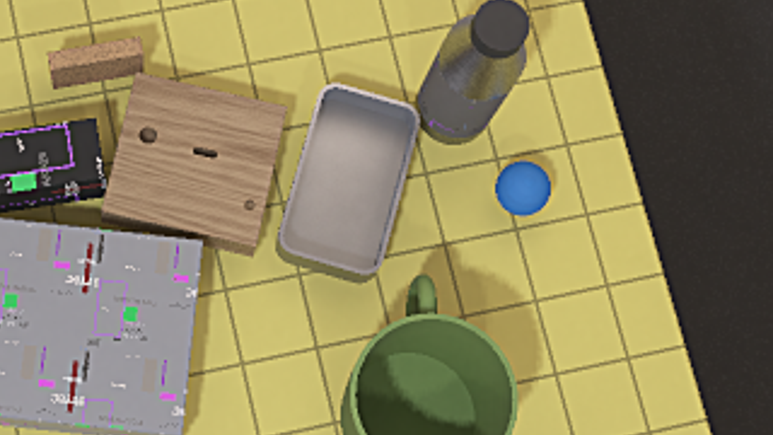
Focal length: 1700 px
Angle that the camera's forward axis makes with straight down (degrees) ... 17
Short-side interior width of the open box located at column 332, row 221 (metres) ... 0.058
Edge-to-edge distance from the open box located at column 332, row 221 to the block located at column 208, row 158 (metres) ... 0.011
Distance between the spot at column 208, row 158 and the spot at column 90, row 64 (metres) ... 0.089
